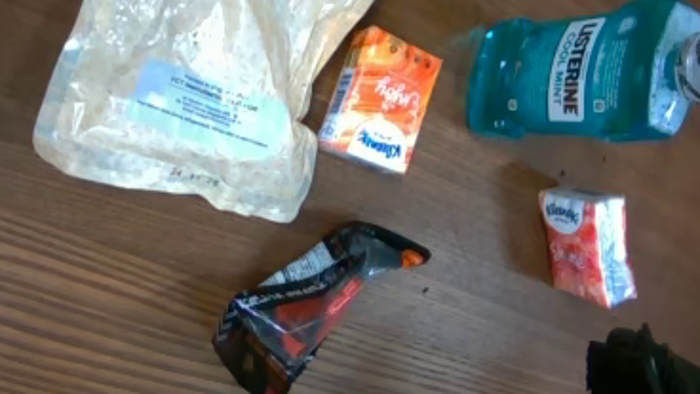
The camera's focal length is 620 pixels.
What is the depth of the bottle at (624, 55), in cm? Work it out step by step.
Actual size ~ 6.9 cm
Edges: (617, 10), (639, 139)
Size in pixels = sqrt((639 - 617)**2 + (139 - 10)**2) = 131 px
Distance = focal length * actual size / size in pixels = 620 * 6.9 / 131 = 32.7 cm
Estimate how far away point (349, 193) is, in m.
0.381
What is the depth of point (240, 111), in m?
0.318
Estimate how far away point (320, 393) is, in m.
0.380
